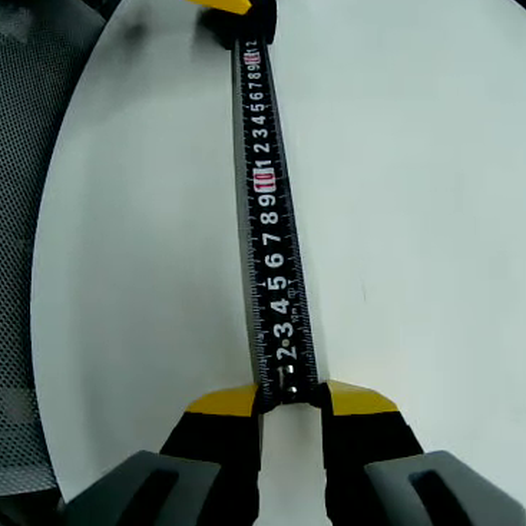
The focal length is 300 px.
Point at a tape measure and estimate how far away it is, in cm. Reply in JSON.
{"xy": [275, 290], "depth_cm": 12.9}
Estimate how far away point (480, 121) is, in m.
0.167
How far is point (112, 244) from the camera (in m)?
0.149
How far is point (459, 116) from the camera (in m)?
0.168
